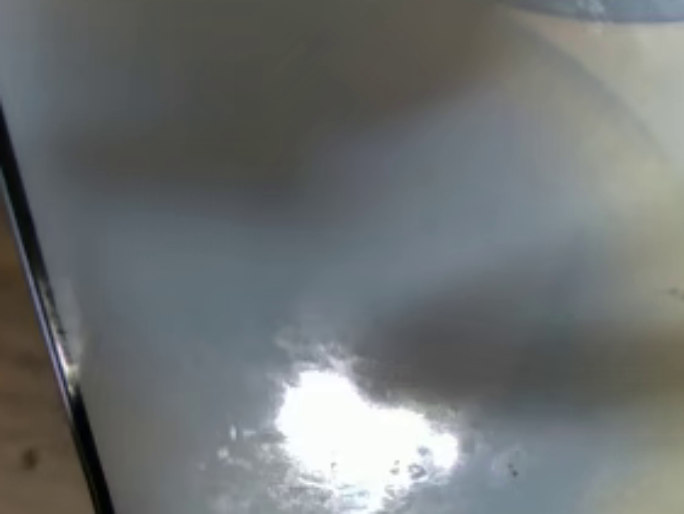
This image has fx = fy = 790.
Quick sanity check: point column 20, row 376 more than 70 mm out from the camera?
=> Yes
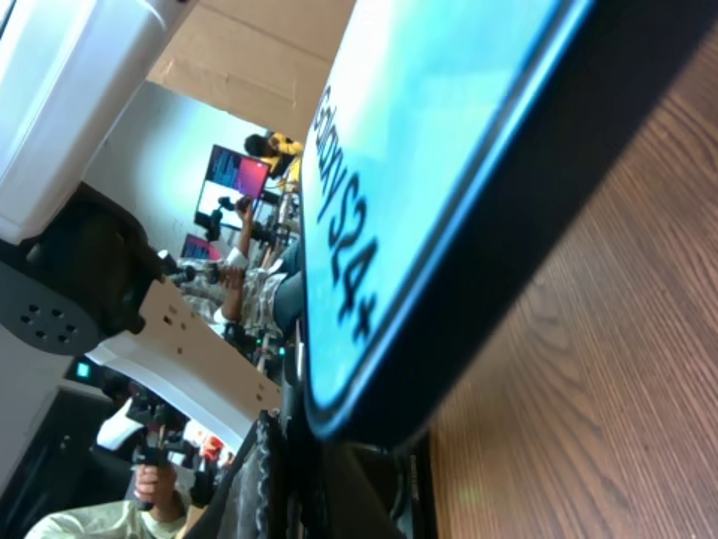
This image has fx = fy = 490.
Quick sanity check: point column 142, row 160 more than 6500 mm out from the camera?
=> No
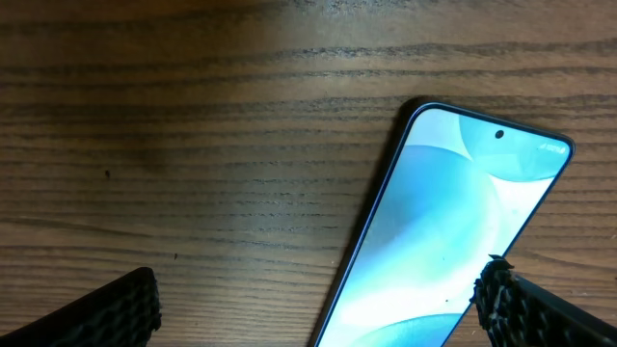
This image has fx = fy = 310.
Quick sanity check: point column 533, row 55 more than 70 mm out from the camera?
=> Yes
